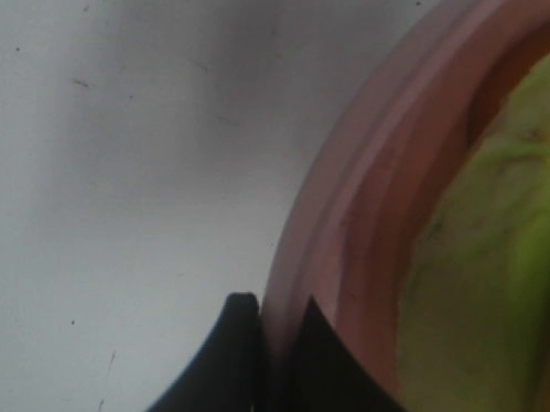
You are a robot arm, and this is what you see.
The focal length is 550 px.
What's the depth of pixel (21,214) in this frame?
About 0.205 m
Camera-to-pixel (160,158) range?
About 0.216 m
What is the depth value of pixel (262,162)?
About 0.233 m
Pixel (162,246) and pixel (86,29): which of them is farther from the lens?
Pixel (162,246)
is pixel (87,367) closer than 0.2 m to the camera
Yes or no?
No
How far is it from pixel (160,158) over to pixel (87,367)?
About 0.096 m
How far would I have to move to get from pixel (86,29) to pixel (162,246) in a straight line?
About 0.090 m
